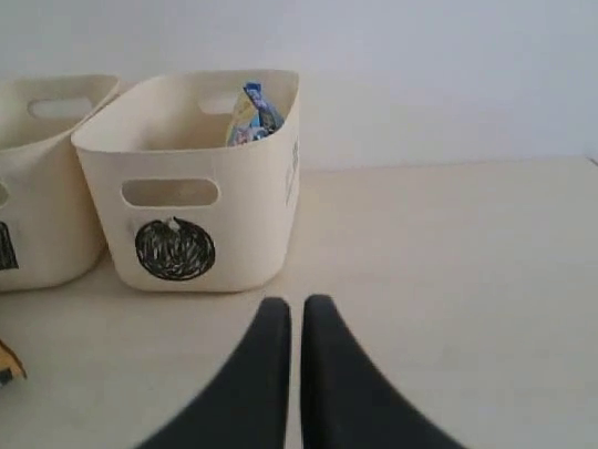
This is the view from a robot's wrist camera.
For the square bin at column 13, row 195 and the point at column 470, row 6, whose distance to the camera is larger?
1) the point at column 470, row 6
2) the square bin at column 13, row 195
1
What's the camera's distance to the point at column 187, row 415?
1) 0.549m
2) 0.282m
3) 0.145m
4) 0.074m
4
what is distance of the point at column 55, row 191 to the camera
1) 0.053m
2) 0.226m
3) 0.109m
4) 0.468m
4
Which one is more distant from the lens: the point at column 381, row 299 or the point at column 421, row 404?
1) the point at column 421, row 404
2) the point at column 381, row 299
2
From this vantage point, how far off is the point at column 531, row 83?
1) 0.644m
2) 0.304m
1
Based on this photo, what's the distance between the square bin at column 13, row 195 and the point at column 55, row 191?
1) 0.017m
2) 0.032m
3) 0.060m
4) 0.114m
2
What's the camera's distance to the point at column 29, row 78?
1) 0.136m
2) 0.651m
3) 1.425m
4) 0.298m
2
